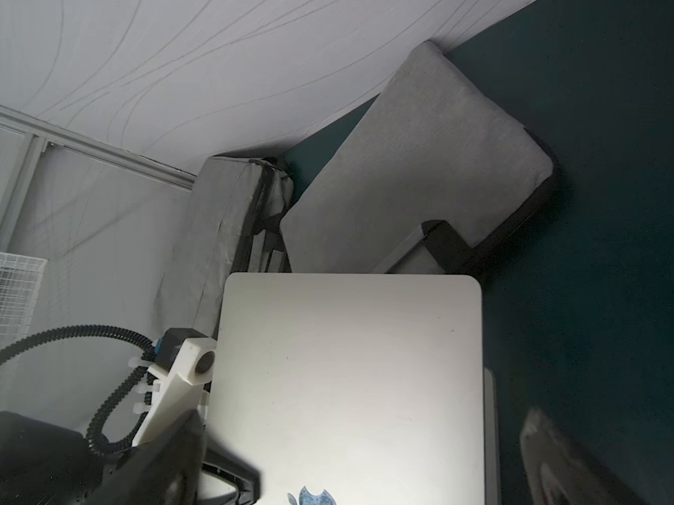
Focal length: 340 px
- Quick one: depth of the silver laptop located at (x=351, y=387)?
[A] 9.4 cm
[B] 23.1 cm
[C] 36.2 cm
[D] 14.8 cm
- B
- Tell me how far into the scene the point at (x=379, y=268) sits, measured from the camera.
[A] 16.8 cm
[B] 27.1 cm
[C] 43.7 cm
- C
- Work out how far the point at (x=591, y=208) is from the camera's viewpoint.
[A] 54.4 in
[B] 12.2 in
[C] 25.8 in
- B
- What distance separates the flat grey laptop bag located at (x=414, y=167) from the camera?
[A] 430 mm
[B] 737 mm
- A
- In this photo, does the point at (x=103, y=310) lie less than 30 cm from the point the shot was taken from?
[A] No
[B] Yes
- A
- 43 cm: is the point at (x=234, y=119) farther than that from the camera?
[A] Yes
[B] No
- A
